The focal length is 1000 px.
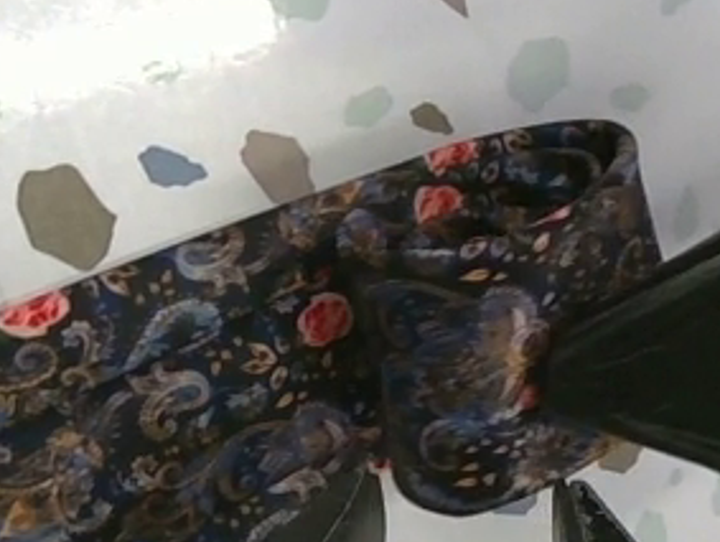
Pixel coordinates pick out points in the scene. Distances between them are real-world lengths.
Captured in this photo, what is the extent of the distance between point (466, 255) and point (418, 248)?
1.3 centimetres

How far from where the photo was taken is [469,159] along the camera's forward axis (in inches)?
8.19

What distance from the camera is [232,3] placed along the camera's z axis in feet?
0.645

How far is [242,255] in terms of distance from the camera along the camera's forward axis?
0.636 ft

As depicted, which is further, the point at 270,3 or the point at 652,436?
the point at 270,3

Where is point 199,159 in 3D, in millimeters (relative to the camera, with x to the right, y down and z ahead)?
(-29, -21, 194)

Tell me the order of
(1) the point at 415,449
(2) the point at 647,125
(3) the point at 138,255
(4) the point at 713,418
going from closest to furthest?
(4) the point at 713,418 → (1) the point at 415,449 → (3) the point at 138,255 → (2) the point at 647,125

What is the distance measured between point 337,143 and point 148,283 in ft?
0.155

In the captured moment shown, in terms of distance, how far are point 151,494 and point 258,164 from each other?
0.065 metres

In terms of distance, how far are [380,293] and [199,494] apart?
5.0 centimetres

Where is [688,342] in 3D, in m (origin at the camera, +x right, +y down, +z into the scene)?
(0.050, 0.011, 0.146)

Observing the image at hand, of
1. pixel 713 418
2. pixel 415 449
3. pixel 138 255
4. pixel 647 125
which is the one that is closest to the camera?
pixel 713 418

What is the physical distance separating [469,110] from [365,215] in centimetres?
3.9

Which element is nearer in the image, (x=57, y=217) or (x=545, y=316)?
(x=545, y=316)

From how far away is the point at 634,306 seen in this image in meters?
0.151

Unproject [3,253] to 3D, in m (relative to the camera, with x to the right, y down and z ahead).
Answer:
(-0.060, -0.003, 0.181)

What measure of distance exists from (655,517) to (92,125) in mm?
160

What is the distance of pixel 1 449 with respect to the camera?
0.170 meters

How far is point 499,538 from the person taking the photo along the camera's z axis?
0.224 m

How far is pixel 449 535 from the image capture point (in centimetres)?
21.8

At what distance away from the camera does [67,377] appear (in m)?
0.181

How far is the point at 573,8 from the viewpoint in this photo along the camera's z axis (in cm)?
22.9
